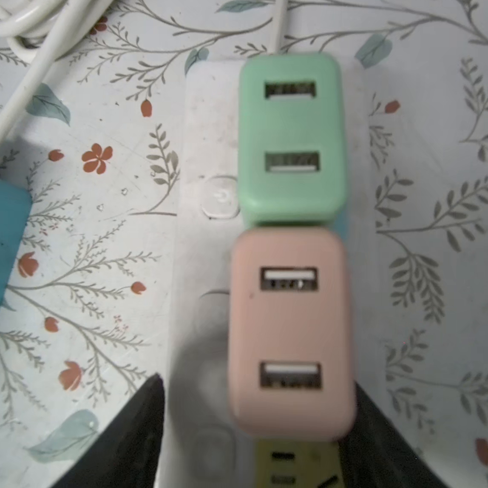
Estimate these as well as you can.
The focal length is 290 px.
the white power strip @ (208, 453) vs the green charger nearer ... The green charger.
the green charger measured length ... 3.9cm.
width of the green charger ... 2.5cm.
